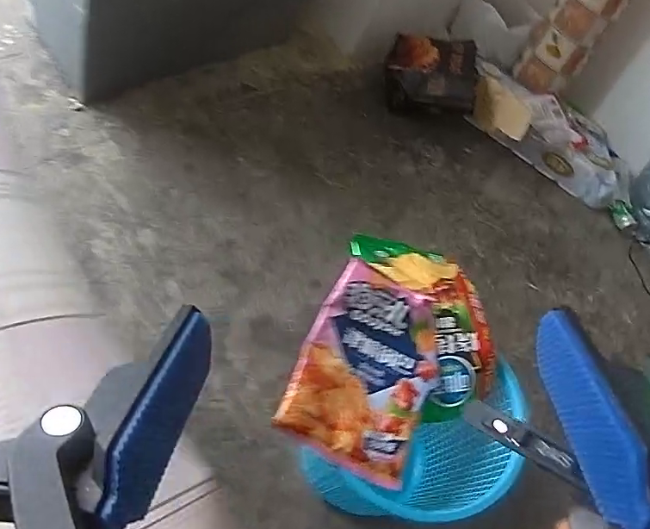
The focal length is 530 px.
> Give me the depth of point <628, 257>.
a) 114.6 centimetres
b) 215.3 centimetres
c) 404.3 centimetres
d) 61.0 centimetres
a
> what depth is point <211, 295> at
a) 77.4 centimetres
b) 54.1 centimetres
a
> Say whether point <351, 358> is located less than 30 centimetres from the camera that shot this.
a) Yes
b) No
b
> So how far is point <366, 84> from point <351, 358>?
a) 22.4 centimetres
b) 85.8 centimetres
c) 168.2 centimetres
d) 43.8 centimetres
b
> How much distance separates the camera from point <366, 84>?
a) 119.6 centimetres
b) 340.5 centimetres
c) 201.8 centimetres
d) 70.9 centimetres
a
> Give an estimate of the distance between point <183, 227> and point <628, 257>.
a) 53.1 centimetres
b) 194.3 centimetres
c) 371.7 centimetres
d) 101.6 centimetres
d
